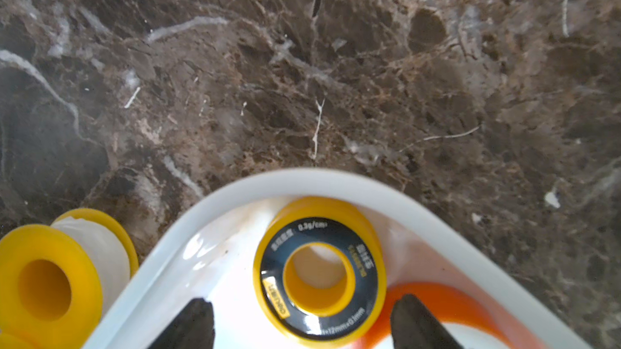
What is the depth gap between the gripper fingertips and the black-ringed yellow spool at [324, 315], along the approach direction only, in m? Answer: 0.013 metres more.
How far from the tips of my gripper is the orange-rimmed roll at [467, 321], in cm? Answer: Distance is 6.0 centimetres.
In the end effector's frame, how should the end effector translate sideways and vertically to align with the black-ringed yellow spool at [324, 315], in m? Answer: You'd move 0.008 metres to the right and 0.021 metres down.
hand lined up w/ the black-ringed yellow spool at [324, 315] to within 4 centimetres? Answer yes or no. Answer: Yes.
